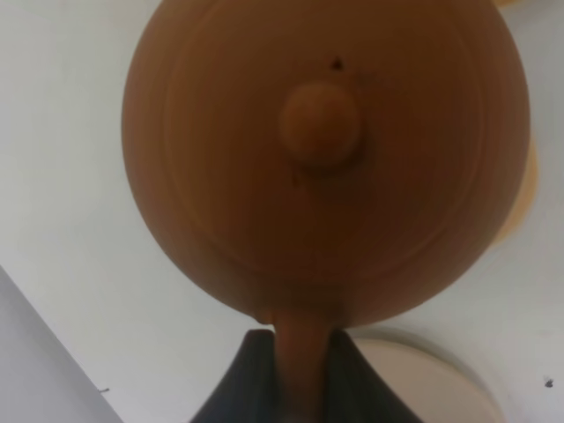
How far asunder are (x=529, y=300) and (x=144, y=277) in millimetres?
167

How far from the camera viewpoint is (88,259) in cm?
25.8

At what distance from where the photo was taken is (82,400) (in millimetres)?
298

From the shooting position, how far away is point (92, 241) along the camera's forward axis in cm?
25.3

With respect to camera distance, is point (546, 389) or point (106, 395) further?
point (106, 395)

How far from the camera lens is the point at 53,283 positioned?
0.884 feet

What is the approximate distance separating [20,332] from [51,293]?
0.037 metres

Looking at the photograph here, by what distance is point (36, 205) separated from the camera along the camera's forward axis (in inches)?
9.89

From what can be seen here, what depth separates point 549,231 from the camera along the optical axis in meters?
0.184

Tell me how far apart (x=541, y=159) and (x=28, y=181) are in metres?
0.211

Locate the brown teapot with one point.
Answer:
[326, 159]

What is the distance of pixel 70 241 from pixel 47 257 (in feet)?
0.059

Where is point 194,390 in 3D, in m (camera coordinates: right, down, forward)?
(-0.044, 0.093, 0.278)

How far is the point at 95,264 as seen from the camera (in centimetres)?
25.8

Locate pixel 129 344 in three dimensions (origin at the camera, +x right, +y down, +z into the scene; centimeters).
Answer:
(-7.7, 6.8, 27.4)

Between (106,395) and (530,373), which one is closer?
(530,373)

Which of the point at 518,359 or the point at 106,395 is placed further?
the point at 106,395

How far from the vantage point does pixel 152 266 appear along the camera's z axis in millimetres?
252
